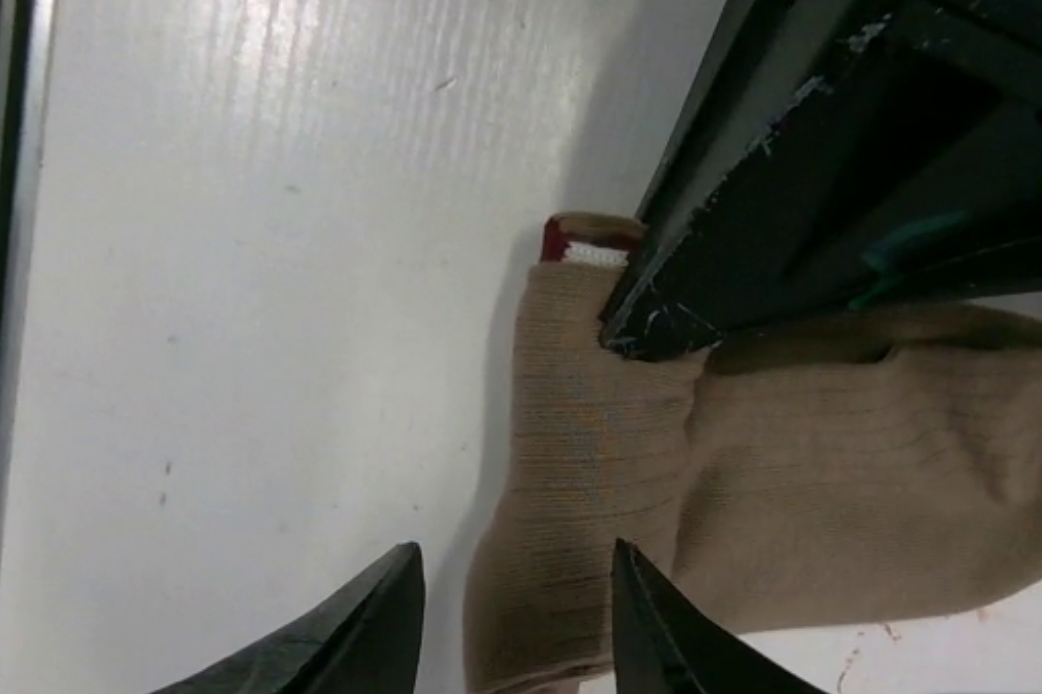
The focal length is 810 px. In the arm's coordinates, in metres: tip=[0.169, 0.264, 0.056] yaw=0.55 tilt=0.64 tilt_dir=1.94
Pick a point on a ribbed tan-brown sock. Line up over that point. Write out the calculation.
Ribbed tan-brown sock: pixel (883, 463)
Spot straight below the gripper: (506, 531)
Error right in the image ~ 0.091 m
Error up in the image ~ 0.007 m
Image right, in the arm's axes = (cos(yaw), sin(yaw)) = (cos(0.55), sin(0.55)) = (0.853, 0.523)
Image up, in the arm's axes = (-sin(yaw), cos(yaw)) = (-0.523, 0.853)
Move = error right * image right + error up * image up = 0.091 * (0.853, 0.523) + 0.007 * (-0.523, 0.853) = (0.074, 0.054) m
Goal = tip + move = (0.169, 0.264) + (0.074, 0.054) = (0.243, 0.318) m
Distance to move = sqrt(0.074**2 + 0.054**2) = 0.092 m
Lined up already (within 0.02 m)? 0.092 >= 0.02, so no
